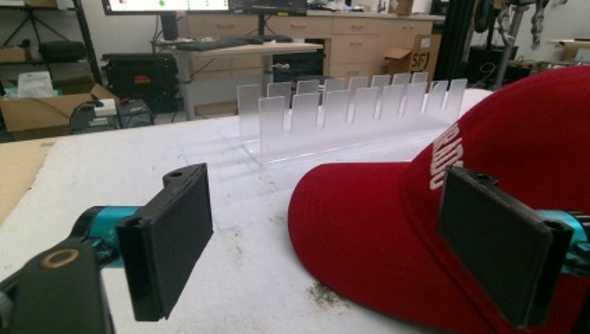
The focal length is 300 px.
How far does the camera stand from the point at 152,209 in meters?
0.072

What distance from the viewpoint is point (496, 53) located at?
118.39 inches

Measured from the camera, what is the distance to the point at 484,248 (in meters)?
0.075

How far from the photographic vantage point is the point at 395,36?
10.302 feet

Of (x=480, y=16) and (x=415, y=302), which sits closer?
(x=415, y=302)

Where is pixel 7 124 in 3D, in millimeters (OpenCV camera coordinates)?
(-1877, -277, 1959)

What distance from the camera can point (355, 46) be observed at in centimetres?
300.7

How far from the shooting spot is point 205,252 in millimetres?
195

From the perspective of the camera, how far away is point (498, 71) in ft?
9.930

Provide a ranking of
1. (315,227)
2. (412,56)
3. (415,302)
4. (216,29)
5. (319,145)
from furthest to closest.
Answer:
(412,56), (216,29), (319,145), (315,227), (415,302)

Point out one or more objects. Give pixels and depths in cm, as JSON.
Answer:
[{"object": "cap", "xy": [390, 230], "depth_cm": 16.7}]

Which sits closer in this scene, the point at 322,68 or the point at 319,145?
the point at 319,145

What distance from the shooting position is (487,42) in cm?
296.5

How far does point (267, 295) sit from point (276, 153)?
16.6 cm

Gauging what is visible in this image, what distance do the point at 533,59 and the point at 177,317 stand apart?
434.6cm

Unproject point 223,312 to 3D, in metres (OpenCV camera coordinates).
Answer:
(-0.037, 0.075, 0.156)

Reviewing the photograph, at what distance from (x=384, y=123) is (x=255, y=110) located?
6.05 inches

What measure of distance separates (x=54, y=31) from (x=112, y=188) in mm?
3068
